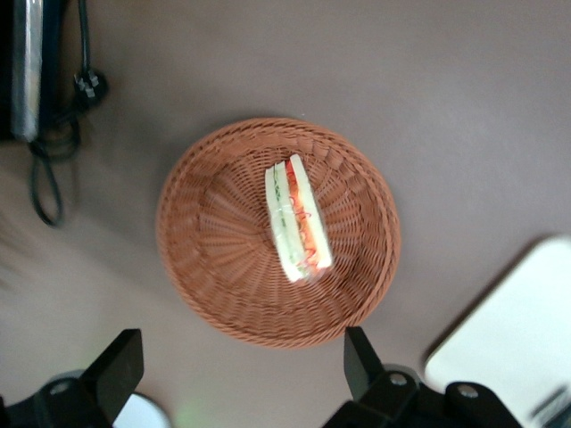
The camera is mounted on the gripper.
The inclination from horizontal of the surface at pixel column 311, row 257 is 41 degrees.
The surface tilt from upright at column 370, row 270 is 28 degrees.
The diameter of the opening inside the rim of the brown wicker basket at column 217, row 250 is 275 millimetres.
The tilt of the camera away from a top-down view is 18 degrees.
